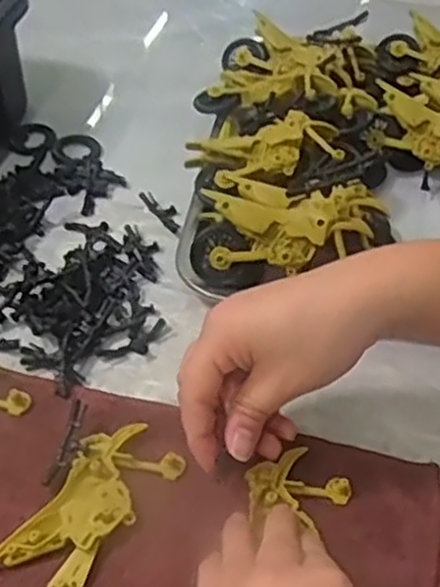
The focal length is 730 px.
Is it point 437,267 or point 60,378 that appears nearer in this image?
point 437,267

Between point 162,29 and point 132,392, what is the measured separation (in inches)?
17.27

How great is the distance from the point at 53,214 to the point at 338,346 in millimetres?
295

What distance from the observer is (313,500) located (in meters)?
0.38

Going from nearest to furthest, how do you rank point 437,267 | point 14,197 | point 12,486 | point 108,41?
point 437,267, point 12,486, point 14,197, point 108,41

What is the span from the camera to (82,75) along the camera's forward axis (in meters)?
0.70

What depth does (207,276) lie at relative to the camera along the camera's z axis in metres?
0.48

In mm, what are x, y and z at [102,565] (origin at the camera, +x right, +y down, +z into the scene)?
(-59, 137, 358)

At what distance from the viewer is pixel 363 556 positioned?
14.19 inches

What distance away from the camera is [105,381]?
1.466 feet

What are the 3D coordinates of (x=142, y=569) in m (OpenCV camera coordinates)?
(-0.039, 0.139, 0.358)

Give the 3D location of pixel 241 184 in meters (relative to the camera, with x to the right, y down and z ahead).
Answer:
(0.014, -0.071, 0.489)

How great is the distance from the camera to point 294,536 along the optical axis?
0.32 m

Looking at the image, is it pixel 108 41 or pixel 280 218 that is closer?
pixel 280 218

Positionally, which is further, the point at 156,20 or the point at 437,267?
the point at 156,20

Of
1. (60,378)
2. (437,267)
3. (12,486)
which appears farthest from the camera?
(60,378)

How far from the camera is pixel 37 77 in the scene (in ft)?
2.24

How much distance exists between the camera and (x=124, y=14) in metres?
0.79

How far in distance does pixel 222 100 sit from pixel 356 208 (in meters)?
0.19

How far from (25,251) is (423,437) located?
0.983 ft

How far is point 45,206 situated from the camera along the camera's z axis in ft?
1.82

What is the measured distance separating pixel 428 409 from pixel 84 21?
0.56 metres

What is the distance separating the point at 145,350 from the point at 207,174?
0.15m
